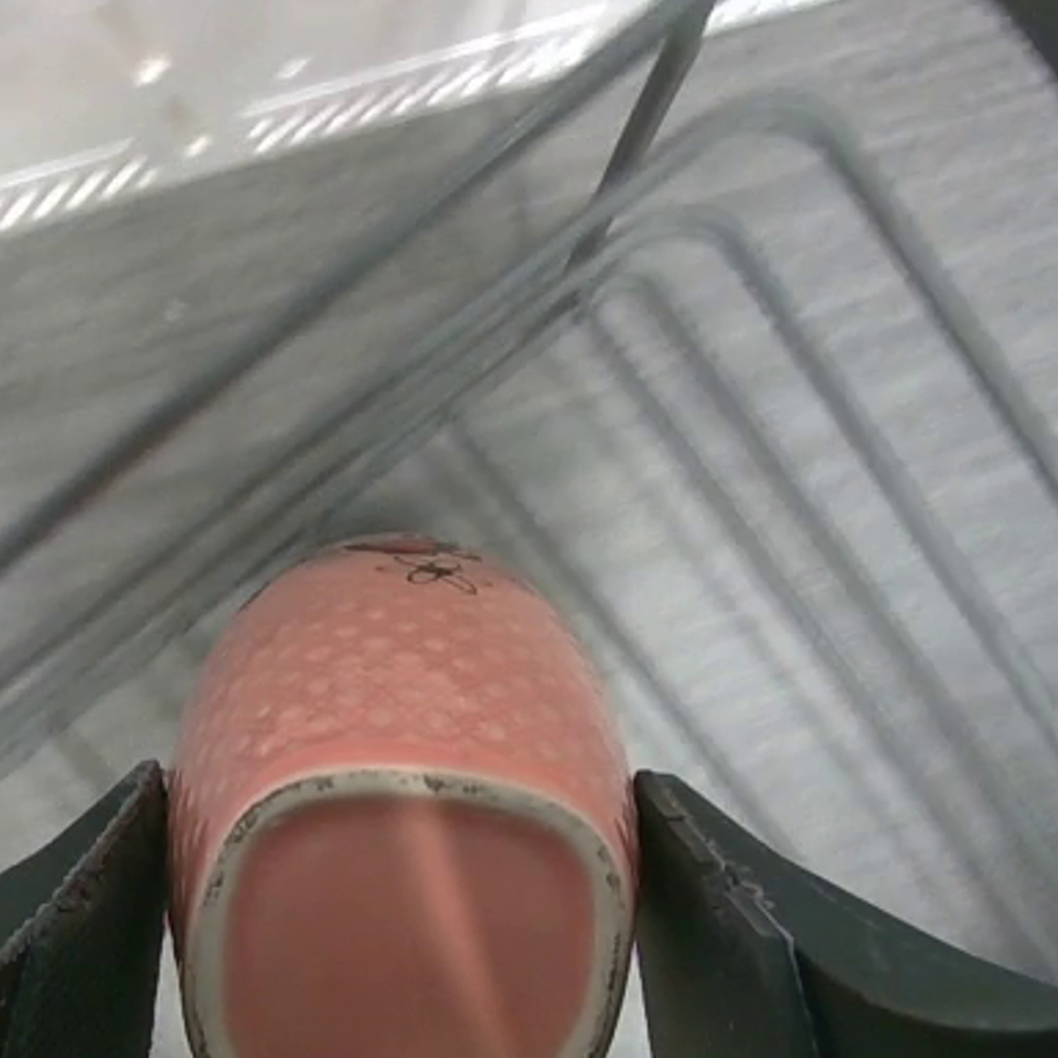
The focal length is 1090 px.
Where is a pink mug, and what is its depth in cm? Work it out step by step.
Location: (398, 794)
Endpoints: (172, 851), (635, 851)
Span in pixels = 635 − 172 = 463 px
Physical span ≈ 5.1 cm
Depth = focal length × physical span / span in pixels = 1090 × 5.1 / 463 = 12.0 cm
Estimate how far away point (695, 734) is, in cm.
22.2
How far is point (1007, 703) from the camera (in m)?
0.22
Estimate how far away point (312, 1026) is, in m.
0.12
